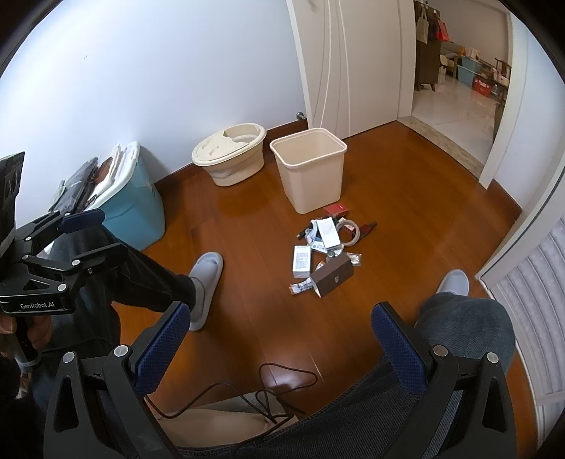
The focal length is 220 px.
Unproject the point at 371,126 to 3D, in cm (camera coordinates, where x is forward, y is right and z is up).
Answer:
(116.3, 57.9, 74.2)

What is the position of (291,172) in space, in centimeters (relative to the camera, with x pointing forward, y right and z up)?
(69.2, 3.5, 23.2)

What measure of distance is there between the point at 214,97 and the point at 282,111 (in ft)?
1.339

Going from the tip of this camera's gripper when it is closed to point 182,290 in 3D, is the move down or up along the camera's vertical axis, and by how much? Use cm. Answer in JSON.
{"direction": "down", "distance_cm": 9.7}

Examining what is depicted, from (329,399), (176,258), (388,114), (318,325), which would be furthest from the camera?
(388,114)

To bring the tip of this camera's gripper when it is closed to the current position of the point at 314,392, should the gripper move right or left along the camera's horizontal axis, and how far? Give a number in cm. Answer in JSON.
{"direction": "right", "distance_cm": 9.3}

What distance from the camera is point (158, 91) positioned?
0.729 metres

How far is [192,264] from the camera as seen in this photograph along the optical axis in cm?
82.6

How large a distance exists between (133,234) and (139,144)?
19.40 inches

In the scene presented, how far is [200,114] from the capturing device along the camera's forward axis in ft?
3.058

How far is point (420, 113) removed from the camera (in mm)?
1293

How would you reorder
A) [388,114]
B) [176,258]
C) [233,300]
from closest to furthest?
[233,300] < [176,258] < [388,114]

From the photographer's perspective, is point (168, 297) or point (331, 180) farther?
point (331, 180)

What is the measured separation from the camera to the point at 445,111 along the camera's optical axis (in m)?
1.339

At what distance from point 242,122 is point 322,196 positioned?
2.189 ft

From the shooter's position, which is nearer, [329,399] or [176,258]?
[329,399]

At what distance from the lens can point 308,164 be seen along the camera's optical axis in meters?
0.651

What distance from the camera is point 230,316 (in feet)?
2.203

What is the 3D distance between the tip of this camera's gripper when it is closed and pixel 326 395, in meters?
0.537

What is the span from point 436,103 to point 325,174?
2014mm

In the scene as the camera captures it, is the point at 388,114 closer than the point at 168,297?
No

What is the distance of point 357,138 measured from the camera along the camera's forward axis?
3.729 feet

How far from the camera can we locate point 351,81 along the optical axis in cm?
85.4

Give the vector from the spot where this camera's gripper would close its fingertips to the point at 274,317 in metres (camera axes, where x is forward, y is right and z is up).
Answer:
(0.521, -0.018, -0.195)

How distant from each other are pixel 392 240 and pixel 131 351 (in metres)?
0.816

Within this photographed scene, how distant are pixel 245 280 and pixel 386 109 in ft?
4.433

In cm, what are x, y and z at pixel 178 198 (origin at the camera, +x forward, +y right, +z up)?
(108.9, -56.0, 24.6)
